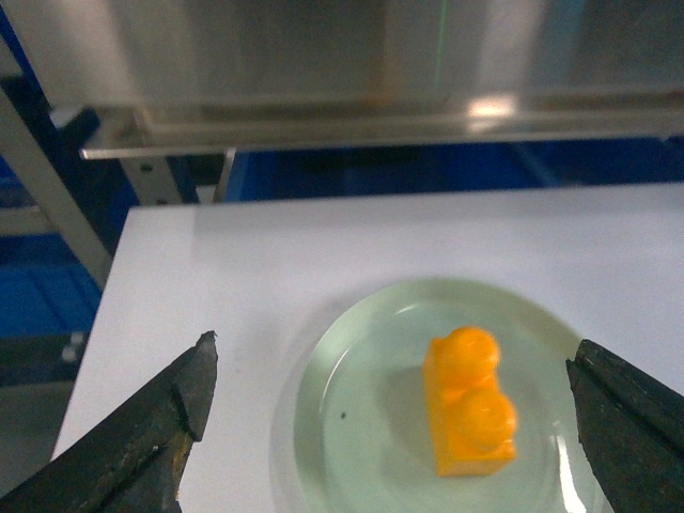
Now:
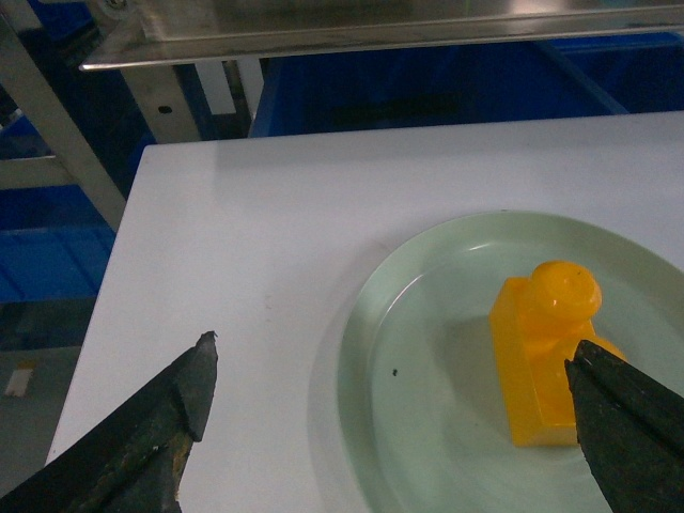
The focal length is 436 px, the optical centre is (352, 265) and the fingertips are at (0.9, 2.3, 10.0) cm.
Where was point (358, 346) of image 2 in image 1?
[313, 392]
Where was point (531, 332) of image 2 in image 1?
[448, 383]
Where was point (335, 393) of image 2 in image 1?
[292, 434]
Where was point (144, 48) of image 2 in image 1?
[137, 135]
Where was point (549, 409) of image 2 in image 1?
[460, 446]
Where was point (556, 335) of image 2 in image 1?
[467, 384]
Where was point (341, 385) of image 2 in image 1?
[298, 426]
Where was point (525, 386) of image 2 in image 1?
[444, 427]
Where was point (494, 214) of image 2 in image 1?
[429, 280]
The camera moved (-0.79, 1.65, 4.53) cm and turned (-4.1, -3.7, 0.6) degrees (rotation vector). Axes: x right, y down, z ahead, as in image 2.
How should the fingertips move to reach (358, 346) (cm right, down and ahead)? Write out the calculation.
In image 1: (313, 392)
Lens distortion: small
Corrected for the turn = (313, 392) rotated by (4.1, 3.7, -0.6) degrees = (343, 359)
Disparity in x = 343 - 358 = -15 px
Pixels from centre = 343 - 352 = -9 px
Depth = (focal length · move right - pixels from centre · move ahead) / disparity = (436 · (-0.79) - (-9) · 4.53) / (-15) = (-344.44 - (-40.77)) / (-15) = -303.67 / (-15) = 20.2 cm
Right of the camera = (x - centre x) · depth / focal length = (358 - 352) · 20.2 / 436 = 0.3 cm
Down from the camera = (y - centre y) · depth / focal length = (346 - 265) · 20.2 / 436 = 3.8 cm
Offset = (right, down, depth) - fingertips = (0.3, 3.8, 20.2) - (0.9, 2.3, 10.0) = (-0.6, 1.5, 10.2) cm
Between the fingers? no
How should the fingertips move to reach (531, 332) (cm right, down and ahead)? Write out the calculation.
In image 1: (448, 383)
Lens distortion: small
Corrected for the turn = (448, 383) rotated by (4.1, 3.7, -0.6) degrees = (477, 351)
Disparity in x = 477 - 531 = -54 px
Pixels from centre = 477 - 352 = 125 px
Depth = (focal length · move right - pixels from centre · move ahead) / disparity = (436 · (-0.79) - 125 · 4.53) / (-54) = (-344.44 - 566.25) / (-54) = -910.69 / (-54) = 16.9 cm
Right of the camera = (x - centre x) · depth / focal length = (531 - 352) · 16.9 / 436 = 6.9 cm
Down from the camera = (y - centre y) · depth / focal length = (332 - 265) · 16.9 / 436 = 2.6 cm
Offset = (right, down, depth) - fingertips = (6.9, 2.6, 16.9) - (0.9, 2.3, 10.0) = (6.0, 0.3, 6.9) cm
Between the fingers? no
